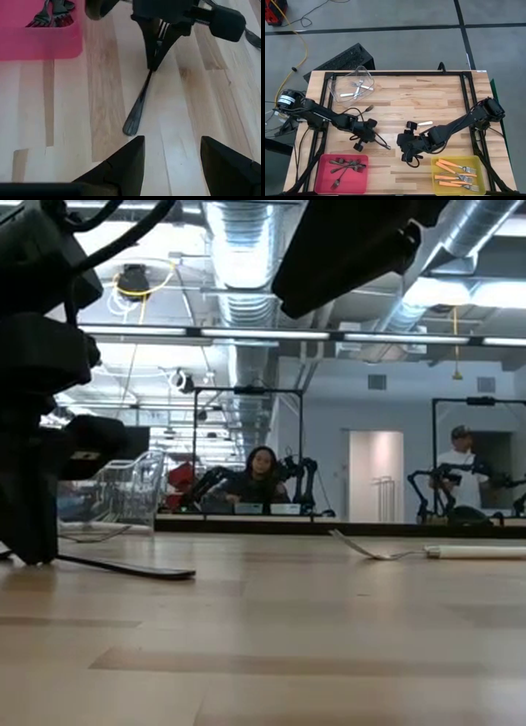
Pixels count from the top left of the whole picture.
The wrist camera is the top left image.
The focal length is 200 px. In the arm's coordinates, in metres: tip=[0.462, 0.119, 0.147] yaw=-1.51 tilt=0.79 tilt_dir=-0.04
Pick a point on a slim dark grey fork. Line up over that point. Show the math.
Slim dark grey fork: at (135, 116)
Where the gripper would land: (151, 174)
Error right in the image: about -0.024 m
Error up in the image: about 0.075 m
Image right, in the arm's axes = (cos(yaw), sin(yaw)) = (cos(-1.51), sin(-1.51)) = (0.061, -0.998)
Image up, in the arm's axes = (-sin(yaw), cos(yaw)) = (0.998, 0.061)
Move = error right * image right + error up * image up = -0.024 * (0.061, -0.998) + 0.075 * (0.998, 0.061) = (0.073, 0.029) m
New position = tip + move = (0.462, 0.119) + (0.073, 0.029) = (0.535, 0.148) m
Length of the move = sqrt(0.073^2 + 0.029^2) = 0.079 m
Lined up to begin with (within 0.02 m)? 0.079 >= 0.02, so no
